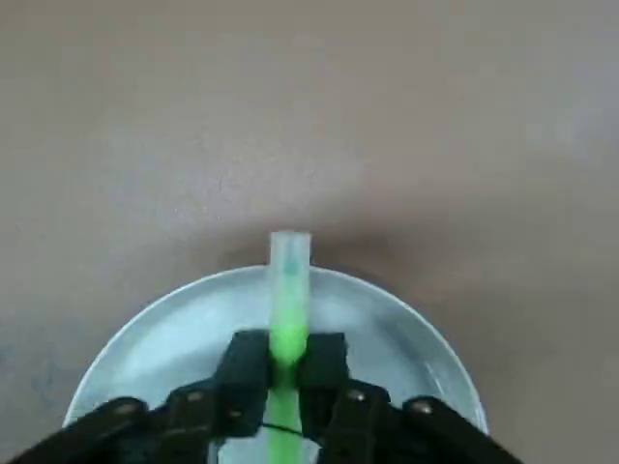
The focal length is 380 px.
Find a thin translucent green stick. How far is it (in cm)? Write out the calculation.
Location: (288, 300)
Endpoints: (268, 347), (305, 348)
Size in the image = sqrt((305 - 268)**2 + (348 - 347)**2) = 37 px
True size ~ 1.4 cm
Depth = focal length * true size / size in the image = 380 * 1.4 / 37 = 14.4 cm
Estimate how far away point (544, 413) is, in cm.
18.6
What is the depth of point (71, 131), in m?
0.169
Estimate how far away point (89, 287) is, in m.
0.171
